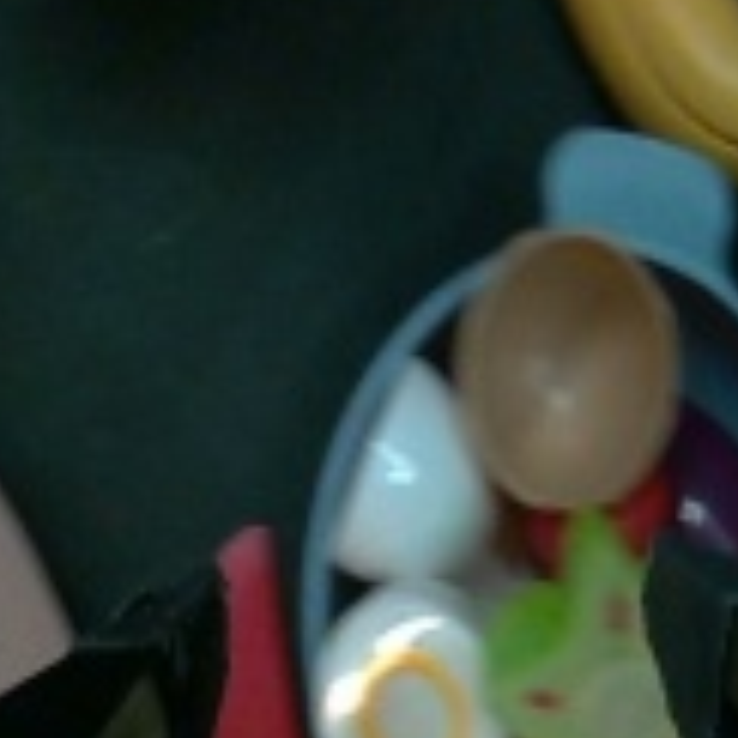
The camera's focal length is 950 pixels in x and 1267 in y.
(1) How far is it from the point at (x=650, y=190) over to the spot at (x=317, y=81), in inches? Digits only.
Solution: 4.3
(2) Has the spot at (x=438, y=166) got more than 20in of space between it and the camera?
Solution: No
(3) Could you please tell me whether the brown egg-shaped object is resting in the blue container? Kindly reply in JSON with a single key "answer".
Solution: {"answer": "yes"}
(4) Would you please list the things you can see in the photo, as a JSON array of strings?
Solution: ["blue container with a tab handle", "brown egg-shaped object", "shiny white object", "white object with a yellow-orange ring", "green object with red spots", "red object", "dark purple object", "yellow object", "pinkish-red object", "pale pink object", "dark surface", "black gripper parts"]
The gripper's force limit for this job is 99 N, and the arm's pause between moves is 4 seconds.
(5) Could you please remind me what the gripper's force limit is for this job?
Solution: 99 N
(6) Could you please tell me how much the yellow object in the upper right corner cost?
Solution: I'm afraid the photo can't tell me what it cost.
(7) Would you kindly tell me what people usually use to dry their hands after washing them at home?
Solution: A towel
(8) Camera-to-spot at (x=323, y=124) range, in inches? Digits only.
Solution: 12.3
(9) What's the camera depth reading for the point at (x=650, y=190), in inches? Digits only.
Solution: 11.8
